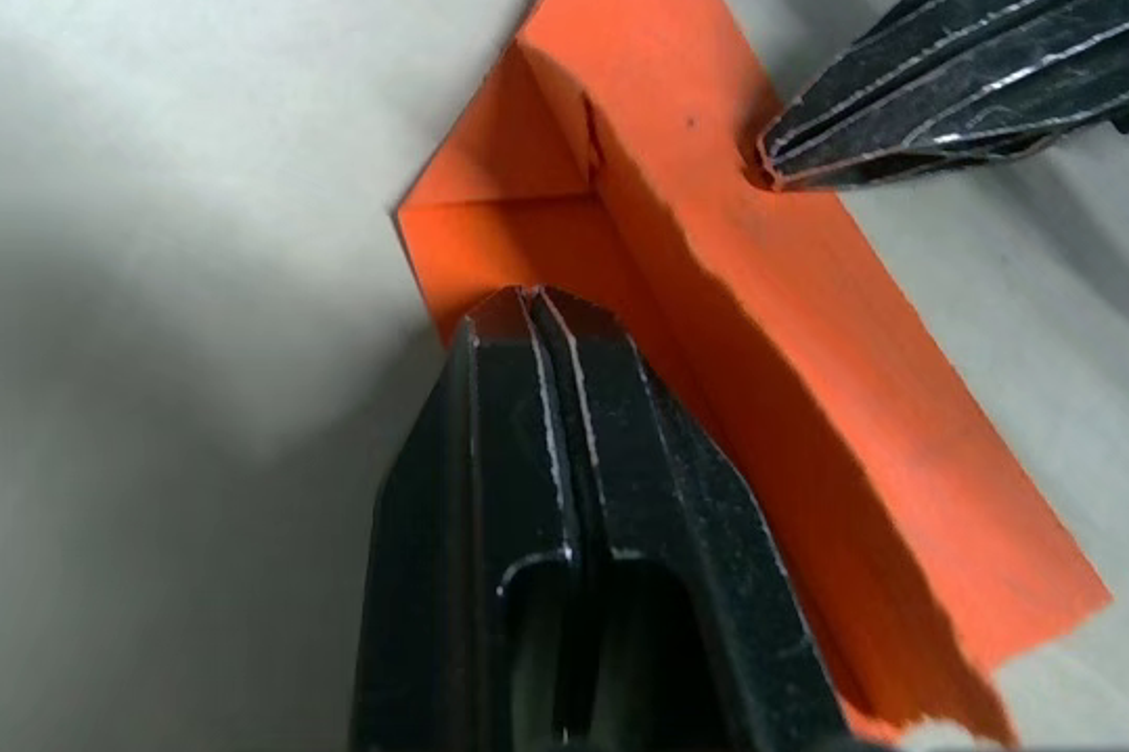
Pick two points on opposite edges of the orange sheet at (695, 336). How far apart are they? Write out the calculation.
True size ~ 9.4 cm
Edge pixels: (512, 42), (933, 715)
Size in pixels = sqrt((933 - 512)**2 + (715 - 42)**2) = 794 px
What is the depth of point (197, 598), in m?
0.073
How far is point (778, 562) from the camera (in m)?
0.061
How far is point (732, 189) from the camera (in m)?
0.117
